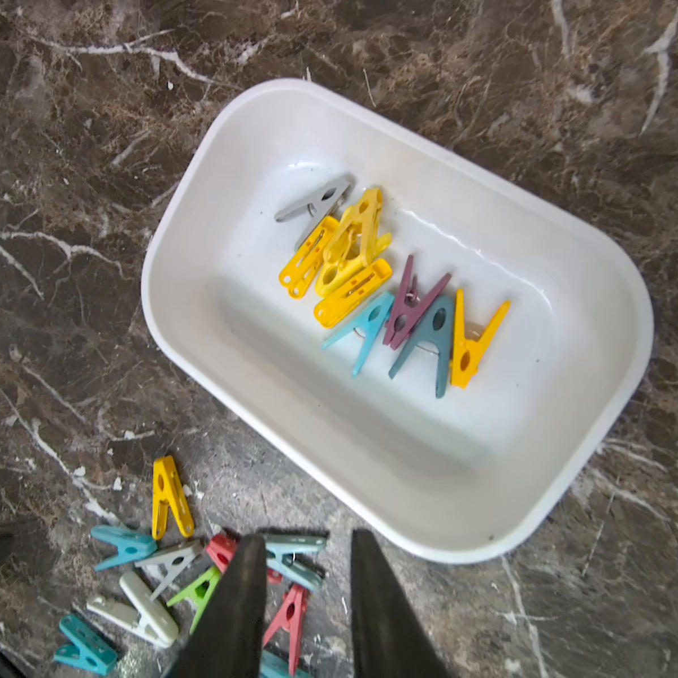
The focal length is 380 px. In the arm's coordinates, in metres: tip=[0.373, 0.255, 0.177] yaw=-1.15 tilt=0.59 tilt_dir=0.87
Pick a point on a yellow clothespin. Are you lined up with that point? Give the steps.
Yellow clothespin: pixel (472, 349)
Going straight down, the gripper lands at: (376, 435)
Error right in the picture ~ 0.057 m
Error up in the picture ~ 0.052 m
Picture right, in the arm's axes = (cos(yaw), sin(yaw)) = (cos(-1.15), sin(-1.15)) = (0.408, -0.913)
Picture up, in the arm's axes = (-sin(yaw), cos(yaw)) = (0.913, 0.408)
Move = error right * picture right + error up * picture up = 0.057 * (0.408, -0.913) + 0.052 * (0.913, 0.408) = (0.071, -0.031) m
Goal = tip + move = (0.373, 0.255) + (0.071, -0.031) = (0.444, 0.224) m
Distance to move = sqrt(0.071**2 + (-0.031)**2) = 0.077 m
Lined up (within 0.02 m)? 0.077 >= 0.02, so no
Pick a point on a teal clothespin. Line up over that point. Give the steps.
Teal clothespin: pixel (370, 321)
Going straight down, the gripper lands at: (376, 435)
Error right in the picture ~ -0.002 m
Error up in the picture ~ 0.068 m
Picture right, in the arm's axes = (cos(yaw), sin(yaw)) = (cos(-1.15), sin(-1.15)) = (0.408, -0.913)
Picture up, in the arm's axes = (-sin(yaw), cos(yaw)) = (0.913, 0.408)
Move = error right * picture right + error up * picture up = -0.002 * (0.408, -0.913) + 0.068 * (0.913, 0.408) = (0.061, 0.030) m
Goal = tip + move = (0.373, 0.255) + (0.061, 0.030) = (0.434, 0.285) m
Distance to move = sqrt(0.061**2 + 0.030**2) = 0.068 m
Lined up already (within 0.02 m)? 0.068 >= 0.02, so no
